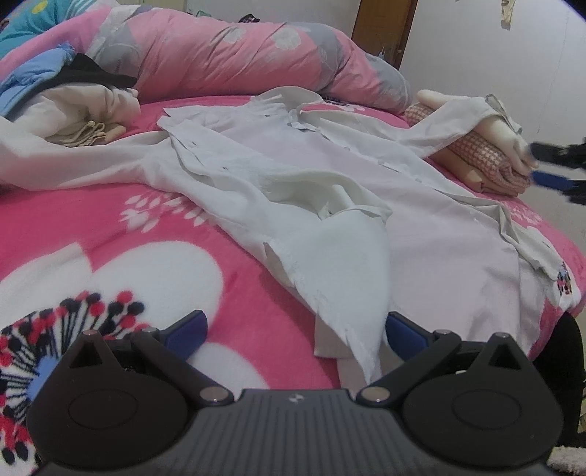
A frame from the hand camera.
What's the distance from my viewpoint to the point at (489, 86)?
106.7 cm
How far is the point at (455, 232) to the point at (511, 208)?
32.1 cm
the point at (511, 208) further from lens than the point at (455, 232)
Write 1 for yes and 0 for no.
1
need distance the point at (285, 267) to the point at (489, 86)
174.3 cm
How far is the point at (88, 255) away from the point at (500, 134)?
63.8 cm
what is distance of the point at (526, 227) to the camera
38.7 cm
